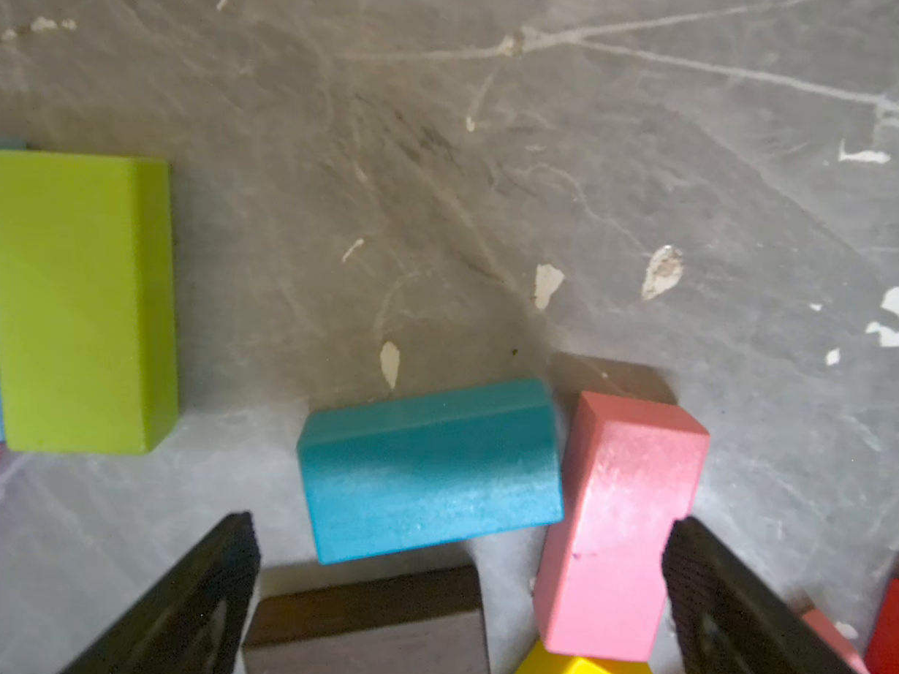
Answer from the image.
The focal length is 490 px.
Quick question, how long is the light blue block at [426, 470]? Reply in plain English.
Taking its longest dimension, the light blue block at [426, 470] measures about 5.9 centimetres.
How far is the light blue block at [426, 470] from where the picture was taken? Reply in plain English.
Seen from the camera, the light blue block at [426, 470] lies at a depth of 11.4 centimetres.
